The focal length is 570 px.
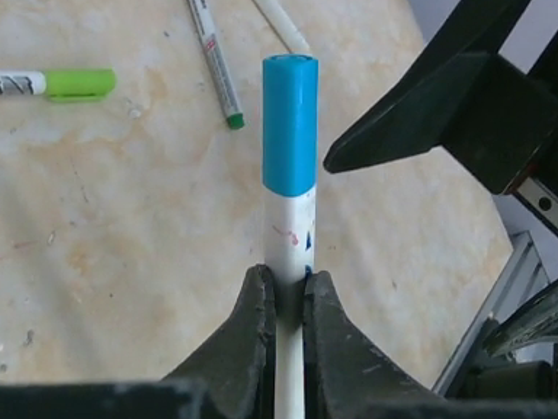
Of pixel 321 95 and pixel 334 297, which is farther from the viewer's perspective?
pixel 321 95

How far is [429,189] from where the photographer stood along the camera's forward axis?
542 millimetres

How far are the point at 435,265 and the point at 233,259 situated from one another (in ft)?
0.810

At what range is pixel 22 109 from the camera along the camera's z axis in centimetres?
25.2

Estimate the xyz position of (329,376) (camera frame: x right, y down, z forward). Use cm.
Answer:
(0.7, 2.3, 8.0)

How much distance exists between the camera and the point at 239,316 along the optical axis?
0.109 meters

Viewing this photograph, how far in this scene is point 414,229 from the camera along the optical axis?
495mm

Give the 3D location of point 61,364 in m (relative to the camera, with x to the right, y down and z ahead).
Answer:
(-0.088, 0.063, 0.232)

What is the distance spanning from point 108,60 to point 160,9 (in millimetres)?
60

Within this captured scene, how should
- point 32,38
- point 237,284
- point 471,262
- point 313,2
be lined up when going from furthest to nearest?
point 471,262 → point 313,2 → point 237,284 → point 32,38

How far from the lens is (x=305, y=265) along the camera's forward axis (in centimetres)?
13.9

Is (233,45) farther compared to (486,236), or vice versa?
(486,236)

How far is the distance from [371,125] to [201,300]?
13.4 cm

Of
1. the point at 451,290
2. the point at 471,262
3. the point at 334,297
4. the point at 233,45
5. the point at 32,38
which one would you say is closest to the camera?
the point at 334,297

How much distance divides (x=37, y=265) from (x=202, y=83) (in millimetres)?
157

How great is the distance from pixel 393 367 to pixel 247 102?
30.5cm

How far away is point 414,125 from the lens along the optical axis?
23.8 cm

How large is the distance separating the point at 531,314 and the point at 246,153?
0.219 meters

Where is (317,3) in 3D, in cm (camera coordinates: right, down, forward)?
(3.3, -17.5, 48.3)

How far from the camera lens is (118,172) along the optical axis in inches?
11.04

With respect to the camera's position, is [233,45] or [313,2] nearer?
[233,45]

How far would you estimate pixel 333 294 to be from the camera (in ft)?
0.401

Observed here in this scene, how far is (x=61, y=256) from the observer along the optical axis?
24.6 centimetres
